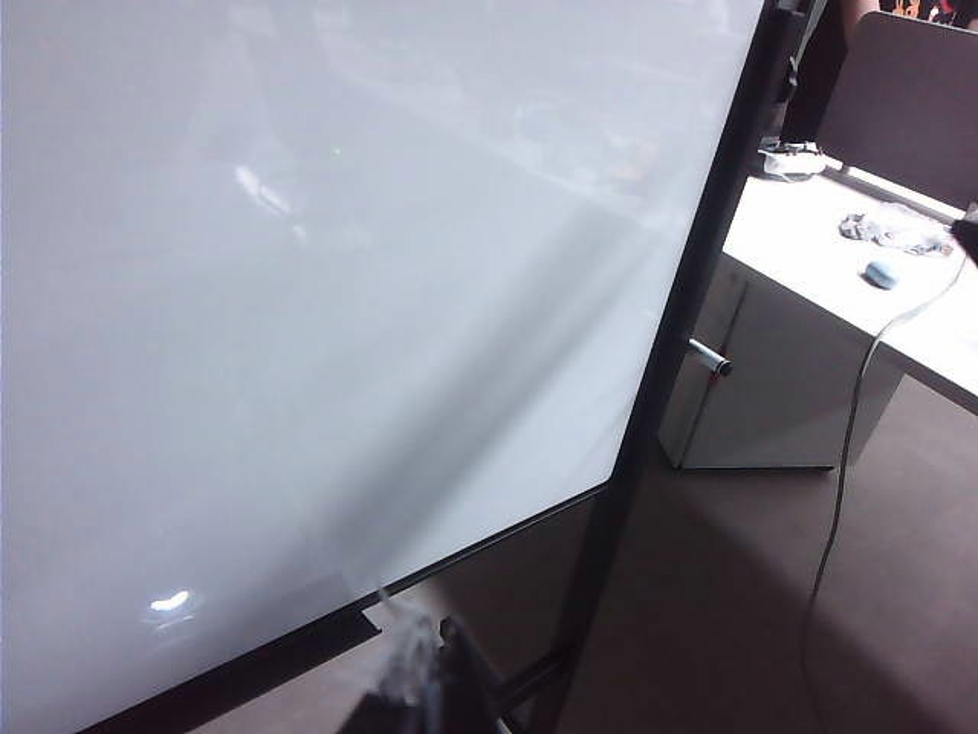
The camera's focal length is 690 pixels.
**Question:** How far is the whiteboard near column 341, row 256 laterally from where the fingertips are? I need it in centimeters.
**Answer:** Should be 8.9 centimetres left.

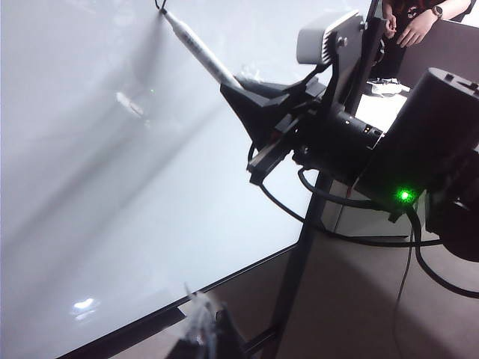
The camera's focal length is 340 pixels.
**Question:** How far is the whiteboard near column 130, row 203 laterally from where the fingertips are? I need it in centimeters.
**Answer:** Should be 14.3 centimetres left.

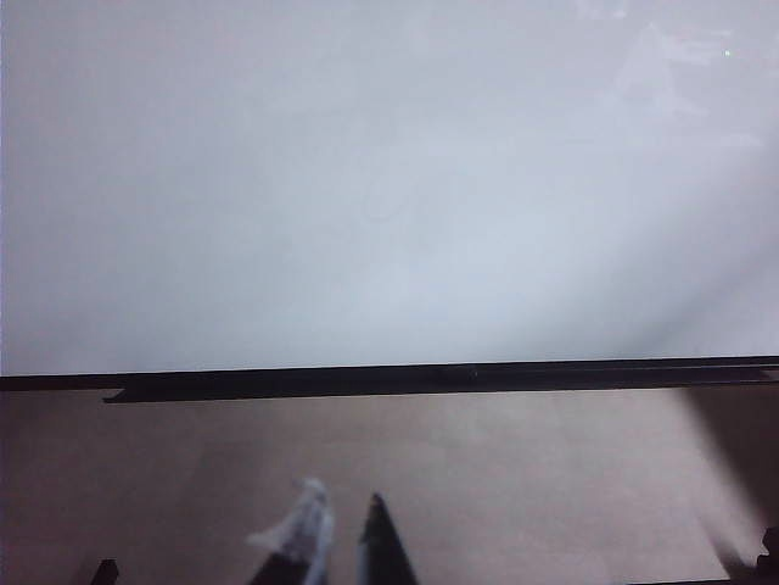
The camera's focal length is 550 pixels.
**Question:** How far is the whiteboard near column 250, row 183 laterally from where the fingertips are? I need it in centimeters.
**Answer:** Should be 11.5 centimetres left.

